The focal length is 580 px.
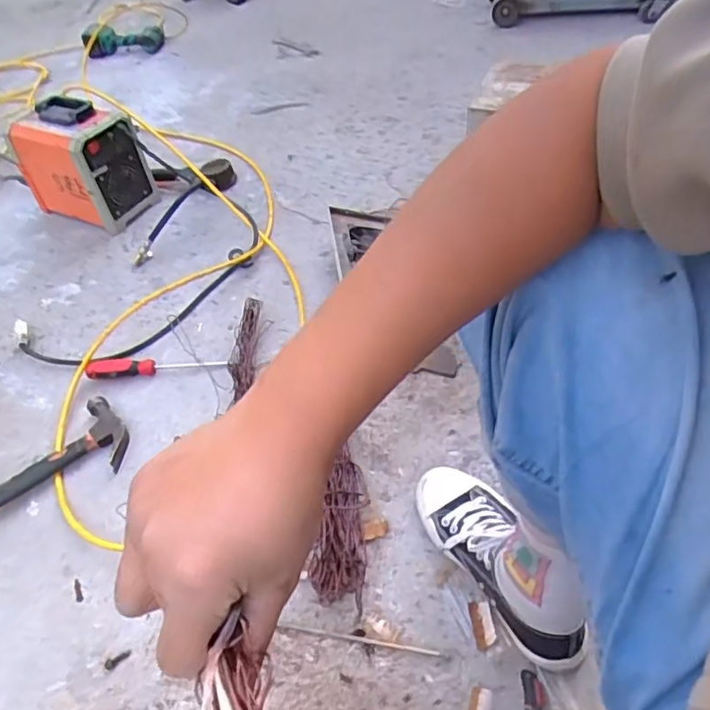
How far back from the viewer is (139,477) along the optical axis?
0.265 metres

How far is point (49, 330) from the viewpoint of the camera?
99.6 centimetres

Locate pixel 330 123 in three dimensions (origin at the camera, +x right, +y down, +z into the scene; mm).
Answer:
(-58, -561, 1398)

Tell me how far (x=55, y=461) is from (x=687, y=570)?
0.759 m

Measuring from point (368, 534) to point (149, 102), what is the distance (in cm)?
128.3

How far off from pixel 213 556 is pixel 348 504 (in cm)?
48.4

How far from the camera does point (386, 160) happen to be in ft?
4.156

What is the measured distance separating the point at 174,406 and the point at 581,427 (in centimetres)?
67.5

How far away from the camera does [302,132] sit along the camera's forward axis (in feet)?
4.472

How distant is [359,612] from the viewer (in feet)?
2.146

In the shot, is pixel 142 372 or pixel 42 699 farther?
pixel 142 372

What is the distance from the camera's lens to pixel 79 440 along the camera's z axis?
81.0 cm

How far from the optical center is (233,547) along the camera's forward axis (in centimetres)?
23.7

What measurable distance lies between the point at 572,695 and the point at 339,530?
288 millimetres

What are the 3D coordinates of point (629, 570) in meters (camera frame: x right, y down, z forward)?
(0.156, 0.122, 0.328)

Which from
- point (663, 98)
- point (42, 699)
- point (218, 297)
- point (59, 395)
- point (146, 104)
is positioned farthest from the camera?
point (146, 104)

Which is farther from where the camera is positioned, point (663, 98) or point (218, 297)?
point (218, 297)

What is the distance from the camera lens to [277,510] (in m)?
0.248

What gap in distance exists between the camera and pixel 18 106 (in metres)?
1.494

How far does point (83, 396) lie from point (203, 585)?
2.432 feet

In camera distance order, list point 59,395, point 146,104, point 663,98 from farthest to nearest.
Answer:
point 146,104, point 59,395, point 663,98

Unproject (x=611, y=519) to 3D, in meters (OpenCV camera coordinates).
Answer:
(0.147, 0.094, 0.332)

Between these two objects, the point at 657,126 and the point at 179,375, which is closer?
the point at 657,126
